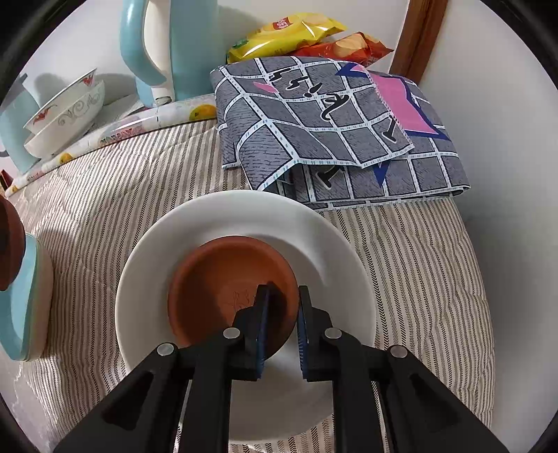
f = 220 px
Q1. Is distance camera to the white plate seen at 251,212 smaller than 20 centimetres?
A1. Yes.

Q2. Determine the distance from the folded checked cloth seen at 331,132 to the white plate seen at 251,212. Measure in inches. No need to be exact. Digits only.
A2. 5

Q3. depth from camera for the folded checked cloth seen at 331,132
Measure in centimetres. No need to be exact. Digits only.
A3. 17

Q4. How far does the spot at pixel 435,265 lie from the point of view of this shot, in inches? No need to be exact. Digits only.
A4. 6

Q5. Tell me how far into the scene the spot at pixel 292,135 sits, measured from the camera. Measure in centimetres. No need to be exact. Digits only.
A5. 13

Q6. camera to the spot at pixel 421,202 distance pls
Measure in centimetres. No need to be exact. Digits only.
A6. 19

